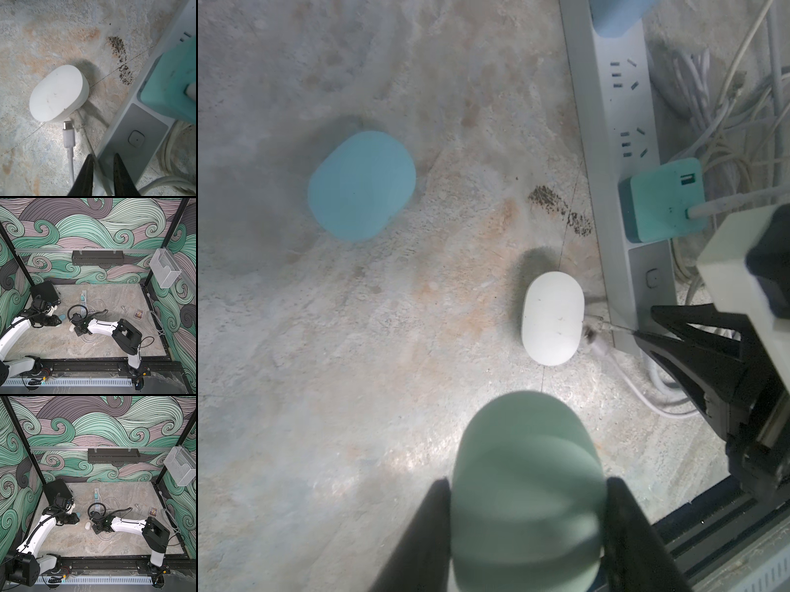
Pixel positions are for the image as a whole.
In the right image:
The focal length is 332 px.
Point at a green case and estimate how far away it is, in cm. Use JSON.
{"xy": [525, 517], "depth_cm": 7.9}
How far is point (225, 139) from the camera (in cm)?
17.5
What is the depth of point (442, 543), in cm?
7.6
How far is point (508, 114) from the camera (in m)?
0.23
